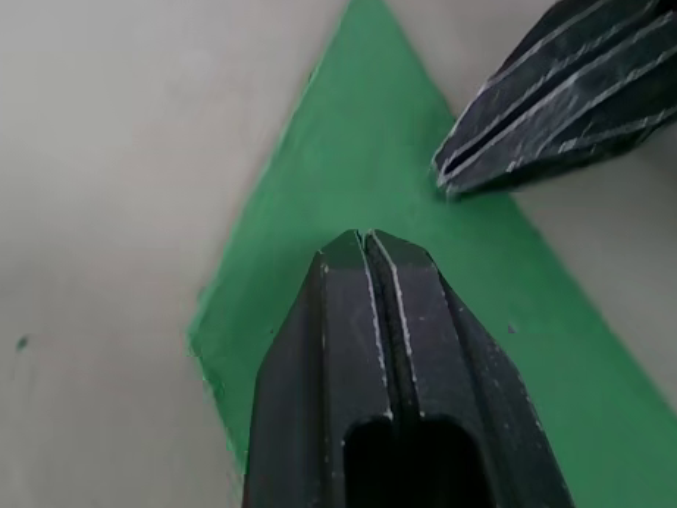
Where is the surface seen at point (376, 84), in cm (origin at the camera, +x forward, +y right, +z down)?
(11.9, 0.8, -3.5)

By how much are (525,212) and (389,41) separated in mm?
49

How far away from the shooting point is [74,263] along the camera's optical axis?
9.5cm

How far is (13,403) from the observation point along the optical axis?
8.4cm

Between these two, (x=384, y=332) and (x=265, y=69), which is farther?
(x=265, y=69)

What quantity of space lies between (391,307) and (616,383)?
2.32 inches

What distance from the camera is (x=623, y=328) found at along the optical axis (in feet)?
0.37

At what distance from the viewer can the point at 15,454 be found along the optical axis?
0.08 metres

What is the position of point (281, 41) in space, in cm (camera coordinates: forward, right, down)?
(12.1, -1.2, -4.6)

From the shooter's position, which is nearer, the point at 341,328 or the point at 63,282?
the point at 341,328

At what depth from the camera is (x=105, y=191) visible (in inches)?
3.96

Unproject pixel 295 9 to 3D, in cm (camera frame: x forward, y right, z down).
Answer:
(12.6, -1.0, -5.5)

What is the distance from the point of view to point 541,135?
0.10 metres

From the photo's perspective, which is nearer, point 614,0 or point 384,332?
point 384,332

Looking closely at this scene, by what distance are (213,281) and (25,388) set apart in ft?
0.11

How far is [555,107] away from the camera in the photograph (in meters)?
0.10

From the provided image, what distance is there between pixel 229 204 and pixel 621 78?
0.07 metres

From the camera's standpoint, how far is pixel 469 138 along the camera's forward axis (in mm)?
106

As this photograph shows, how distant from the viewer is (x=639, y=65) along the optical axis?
95 millimetres
